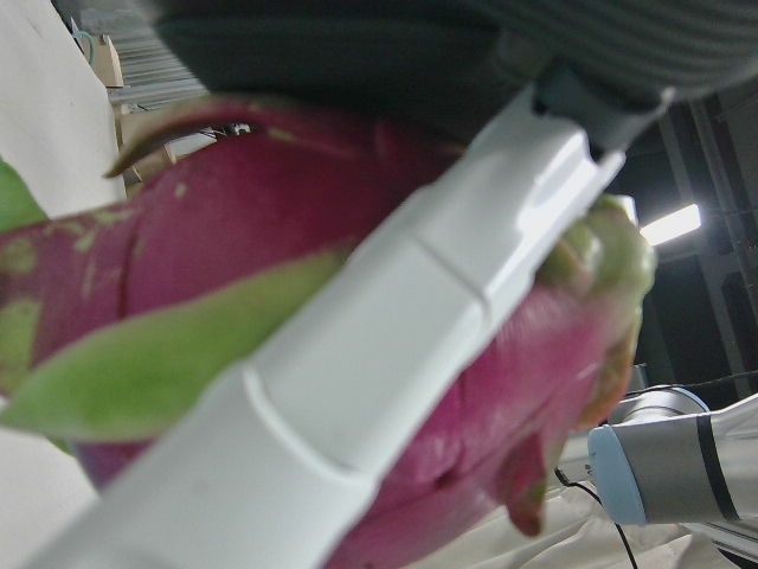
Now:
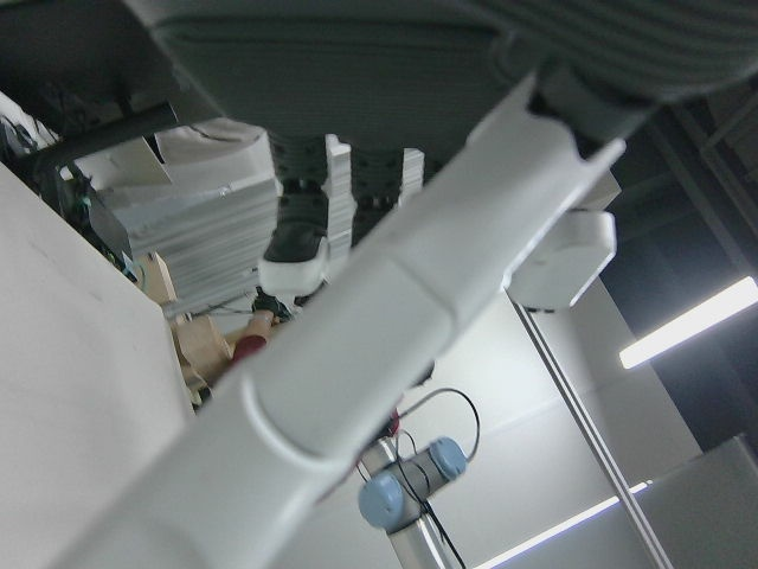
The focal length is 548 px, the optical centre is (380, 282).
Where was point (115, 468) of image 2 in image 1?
[35, 193]
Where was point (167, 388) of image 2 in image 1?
[103, 165]
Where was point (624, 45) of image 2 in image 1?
on the gripper
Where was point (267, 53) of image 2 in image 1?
on the gripper
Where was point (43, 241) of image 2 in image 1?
out of view
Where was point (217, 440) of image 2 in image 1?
on the gripper
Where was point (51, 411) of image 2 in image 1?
out of view
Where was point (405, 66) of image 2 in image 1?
moved
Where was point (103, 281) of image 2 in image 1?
[45, 19]
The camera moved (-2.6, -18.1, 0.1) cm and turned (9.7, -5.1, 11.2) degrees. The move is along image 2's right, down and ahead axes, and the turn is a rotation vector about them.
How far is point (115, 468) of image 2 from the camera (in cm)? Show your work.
In image 1: (35, 193)
Lens distortion: small
With the camera's turn undone = (35, 193) rotated by (-9.7, 5.1, -11.2) degrees = (99, 348)
Shift in y = 348 − 468 = -120 px
Pixels from centre = 348 − 282 = 66 px
Depth = (focal length × move down − pixels from centre × move ahead) ÷ shift = (548 × (-18.1) − 66 × 0.1) ÷ (-120) = (-9918.8 − 6.6) ÷ (-120) = -9925.4 ÷ (-120) = 82.7 cm
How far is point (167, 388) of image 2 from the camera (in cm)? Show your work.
In image 1: (103, 165)
Lens distortion: small
With the camera's turn undone = (103, 165) rotated by (-9.7, 5.1, -11.2) degrees = (157, 310)
Shift in y = 310 − 388 = -78 px
Pixels from centre = 310 − 282 = 28 px
Depth = (focal length × move down − pixels from centre × move ahead) ÷ shift = (548 × (-18.1) − 28 × 0.1) ÷ (-78) = (-9918.8 − 2.8) ÷ (-78) = -9921.6 ÷ (-78) = 127.2 cm
